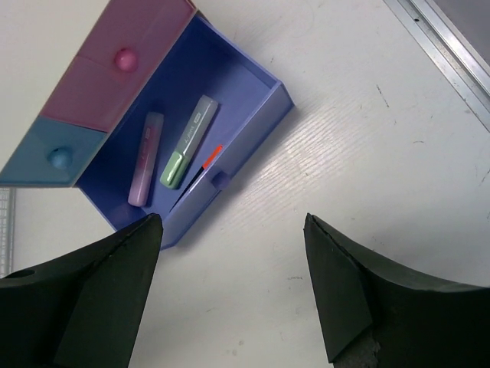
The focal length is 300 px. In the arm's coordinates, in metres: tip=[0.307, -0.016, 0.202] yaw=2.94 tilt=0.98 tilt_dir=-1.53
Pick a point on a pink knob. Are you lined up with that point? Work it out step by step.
Pink knob: at (126, 59)
Where the gripper would land if lowered straight down: (298, 211)
Error right in the image ≈ -0.123 m
Error up in the image ≈ 0.131 m
Image right, in the arm's axes = (cos(yaw), sin(yaw)) = (cos(2.94), sin(2.94)) = (-0.980, 0.200)
Image up, in the arm's axes = (-sin(yaw), cos(yaw)) = (-0.200, -0.980)
Move = error right · image right + error up · image up = -0.123 · (-0.980, 0.200) + 0.131 · (-0.200, -0.980) = (0.094, -0.153) m
Target = tip + move = (0.307, -0.016) + (0.094, -0.153) = (0.401, -0.169) m
Length of the move = √(0.094² + (-0.153)²) = 0.180 m
Lined up (within 0.02 m)? 0.180 ≥ 0.02, so no
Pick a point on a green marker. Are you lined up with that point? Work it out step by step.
Green marker: at (207, 107)
Where the gripper would land if lowered straight down: (298, 211)
Error right in the image ≈ -0.101 m
Error up in the image ≈ 0.119 m
Image right, in the arm's axes = (cos(yaw), sin(yaw)) = (cos(2.94), sin(2.94)) = (-0.980, 0.200)
Image up, in the arm's axes = (-sin(yaw), cos(yaw)) = (-0.200, -0.980)
Move = error right · image right + error up · image up = -0.101 · (-0.980, 0.200) + 0.119 · (-0.200, -0.980) = (0.075, -0.137) m
Target = tip + move = (0.307, -0.016) + (0.075, -0.137) = (0.382, -0.153) m
Length of the move = √(0.075² + (-0.137)²) = 0.156 m
Lined up (within 0.02 m)? 0.156 ≥ 0.02, so no
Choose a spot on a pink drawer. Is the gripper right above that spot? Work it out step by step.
Pink drawer: at (101, 83)
Where the gripper would land if lowered straight down: (298, 211)
Error right in the image ≈ -0.151 m
Error up in the image ≈ 0.113 m
Image right, in the arm's axes = (cos(yaw), sin(yaw)) = (cos(2.94), sin(2.94)) = (-0.980, 0.200)
Image up, in the arm's axes = (-sin(yaw), cos(yaw)) = (-0.200, -0.980)
Move = error right · image right + error up · image up = -0.151 · (-0.980, 0.200) + 0.113 · (-0.200, -0.980) = (0.125, -0.141) m
Target = tip + move = (0.307, -0.016) + (0.125, -0.141) = (0.432, -0.157) m
Length of the move = √(0.125² + (-0.141)²) = 0.188 m
Lined up (within 0.02 m)? 0.188 ≥ 0.02, so no
